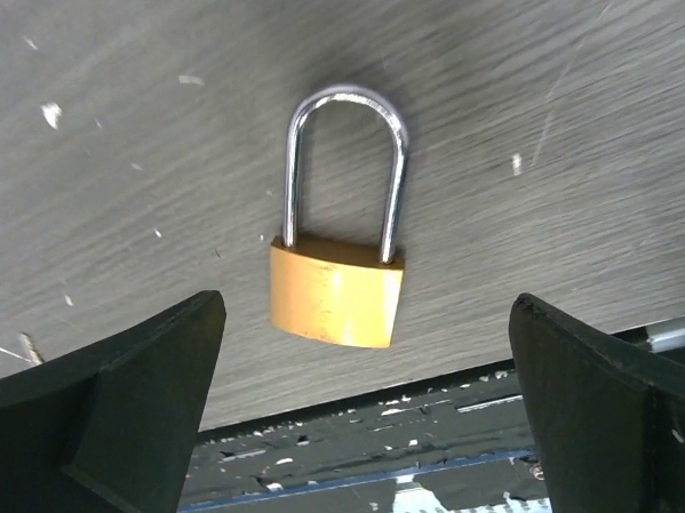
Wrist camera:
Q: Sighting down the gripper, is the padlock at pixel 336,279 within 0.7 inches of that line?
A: no
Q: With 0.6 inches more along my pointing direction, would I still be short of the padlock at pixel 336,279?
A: yes
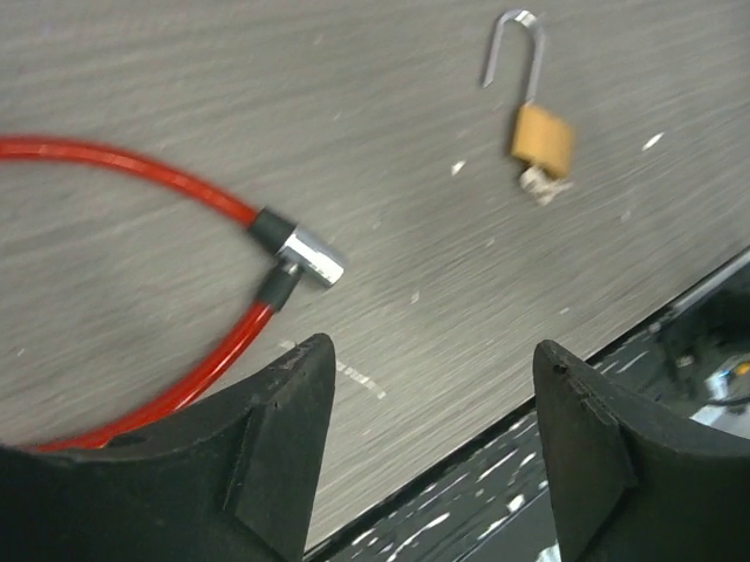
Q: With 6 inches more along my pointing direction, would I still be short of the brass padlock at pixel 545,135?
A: yes
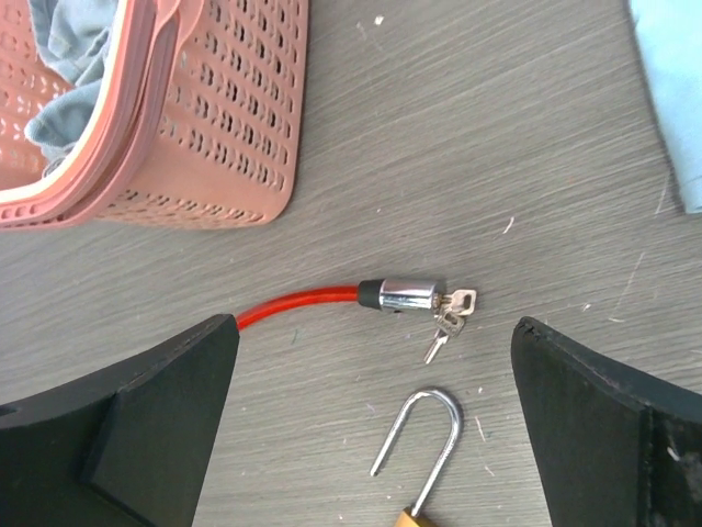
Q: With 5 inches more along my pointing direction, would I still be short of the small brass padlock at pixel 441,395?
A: no
